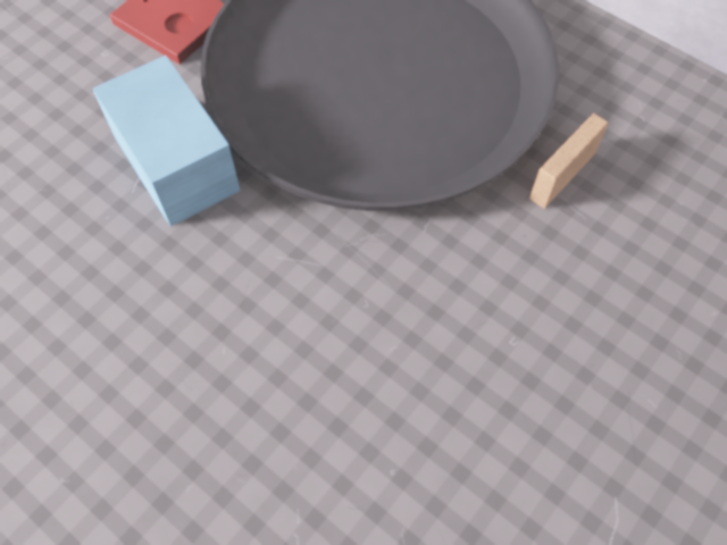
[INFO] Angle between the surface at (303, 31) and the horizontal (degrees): 0
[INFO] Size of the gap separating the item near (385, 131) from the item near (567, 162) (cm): 1.8
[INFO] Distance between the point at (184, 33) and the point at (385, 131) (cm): 17.8
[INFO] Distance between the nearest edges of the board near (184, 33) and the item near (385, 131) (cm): 0.9
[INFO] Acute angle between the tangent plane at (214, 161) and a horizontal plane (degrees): 90
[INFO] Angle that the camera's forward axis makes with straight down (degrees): 28
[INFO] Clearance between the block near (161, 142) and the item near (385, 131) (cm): 0.6
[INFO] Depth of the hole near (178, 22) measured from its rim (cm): 0.5
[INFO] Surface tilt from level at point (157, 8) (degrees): 0
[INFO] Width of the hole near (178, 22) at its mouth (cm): 2.2
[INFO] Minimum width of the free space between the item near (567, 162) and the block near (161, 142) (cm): 20.0
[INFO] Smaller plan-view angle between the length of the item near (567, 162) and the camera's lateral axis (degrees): 48
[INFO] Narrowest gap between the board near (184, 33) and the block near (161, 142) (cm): 4.0
